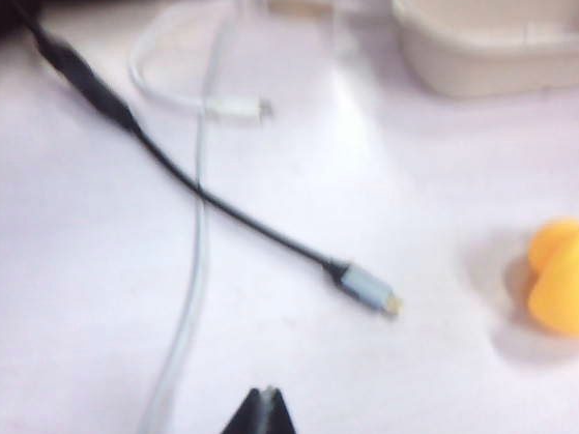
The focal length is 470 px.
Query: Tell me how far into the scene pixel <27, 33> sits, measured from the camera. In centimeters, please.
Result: 34.0 centimeters
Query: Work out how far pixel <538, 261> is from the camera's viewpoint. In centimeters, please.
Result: 19.3 centimeters
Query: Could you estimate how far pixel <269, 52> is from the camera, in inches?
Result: 13.0 inches
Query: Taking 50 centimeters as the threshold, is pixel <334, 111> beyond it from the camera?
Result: no
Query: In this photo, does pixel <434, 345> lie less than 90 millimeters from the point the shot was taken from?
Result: no
